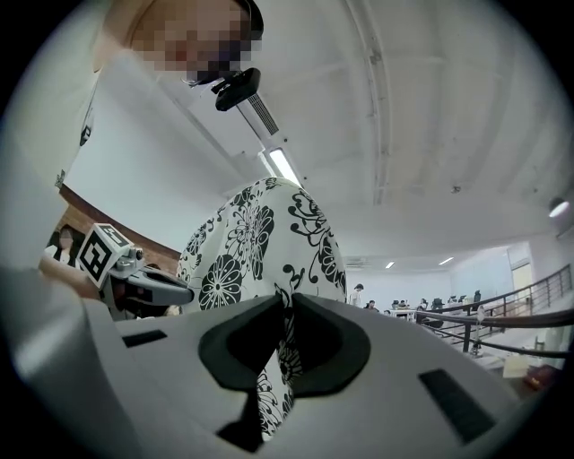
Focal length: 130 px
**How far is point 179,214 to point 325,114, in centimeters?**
348.1

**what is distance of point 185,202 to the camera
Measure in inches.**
85.2

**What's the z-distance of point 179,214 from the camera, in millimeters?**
2088

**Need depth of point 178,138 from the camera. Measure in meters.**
1.869

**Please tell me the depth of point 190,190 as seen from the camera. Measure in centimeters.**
224.4

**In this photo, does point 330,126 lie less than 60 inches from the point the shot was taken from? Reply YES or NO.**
NO.

